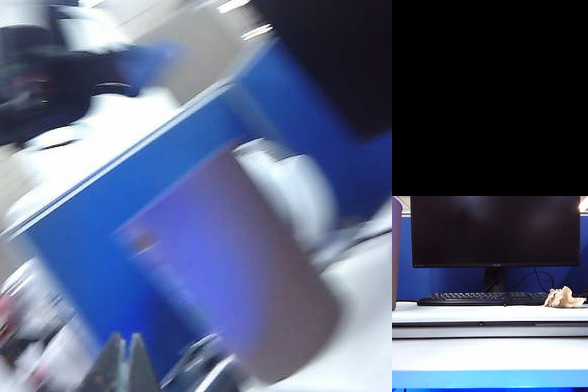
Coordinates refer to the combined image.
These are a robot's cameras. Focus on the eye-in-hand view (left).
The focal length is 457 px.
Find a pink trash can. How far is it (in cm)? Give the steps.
Location: (233, 265)
Edge pixels: (170, 187), (308, 361)
Span in pixels = sqrt((308 - 170)**2 + (361 - 187)**2) = 222 px
True span ~ 25.1 cm
Depth = focal length * true span / span in pixels = 457 * 25.1 / 222 = 51.7 cm
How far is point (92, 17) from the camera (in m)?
0.450
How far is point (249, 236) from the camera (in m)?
0.523
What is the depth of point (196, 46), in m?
2.268
